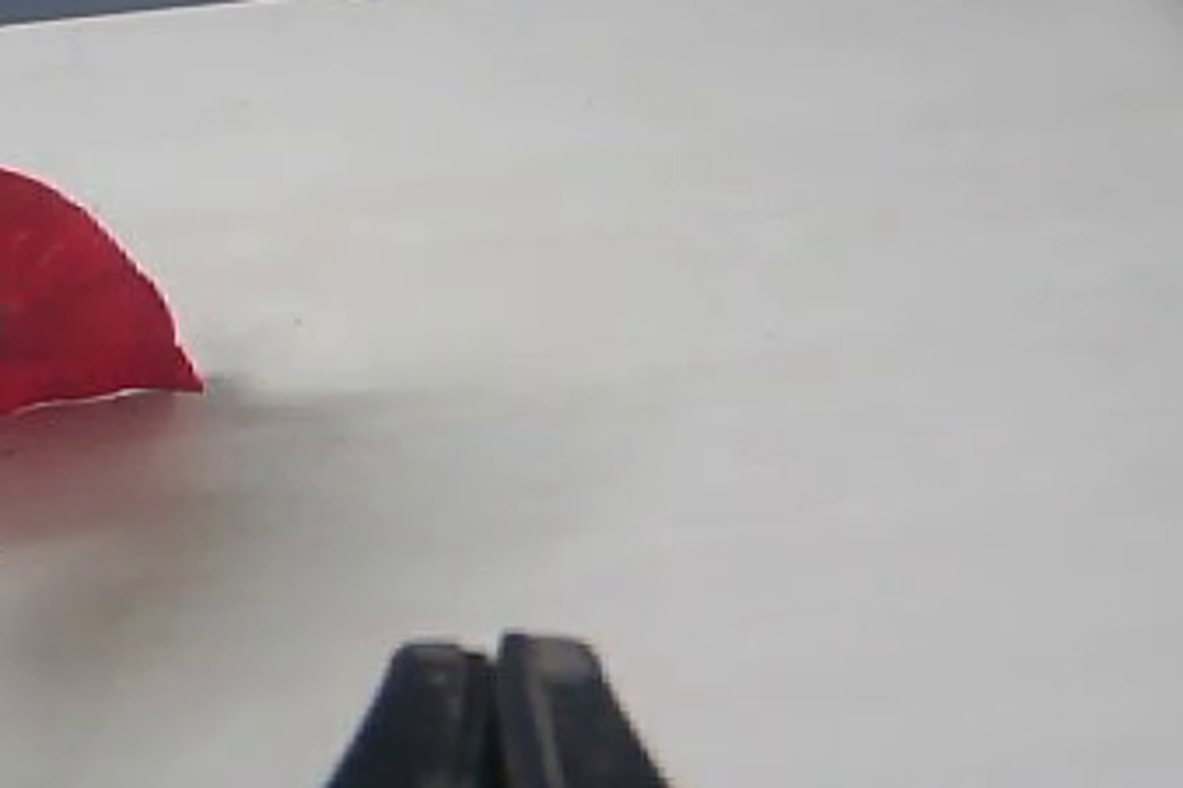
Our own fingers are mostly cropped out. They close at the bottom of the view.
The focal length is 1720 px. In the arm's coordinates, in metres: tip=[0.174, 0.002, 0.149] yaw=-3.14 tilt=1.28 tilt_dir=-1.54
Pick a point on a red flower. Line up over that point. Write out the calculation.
Red flower: at (19, 288)
Going straight down, the gripper lands: below the image
Gap right in the image ≈ -0.121 m
Gap up in the image ≈ 0.246 m
Image right, in the arm's axes = (cos(yaw), sin(yaw)) = (cos(-3.14), sin(-3.14)) = (-1.000, -0.002)
Image up, in the arm's axes = (-sin(yaw), cos(yaw)) = (0.002, -1.000)
Move = gap right × image right + gap up × image up = -0.121 × (-1.000, -0.002) + 0.246 × (0.002, -1.000) = (0.121, -0.246) m
Goal = tip + move = (0.174, 0.002) + (0.121, -0.246) = (0.295, -0.244) m
Length of the move = √(0.121² + (-0.246)²) = 0.274 m
Lined up already (within 0.02 m)? 0.274 ≥ 0.02, so no
